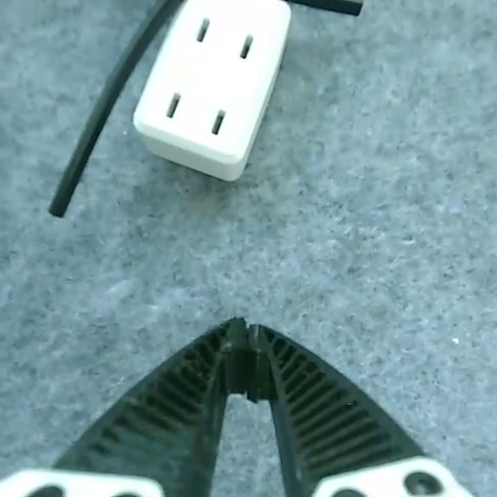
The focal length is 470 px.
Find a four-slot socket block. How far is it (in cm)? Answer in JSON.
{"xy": [216, 83], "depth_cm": 12.3}
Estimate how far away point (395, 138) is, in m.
0.14
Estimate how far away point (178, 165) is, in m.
0.14
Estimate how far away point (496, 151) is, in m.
0.14
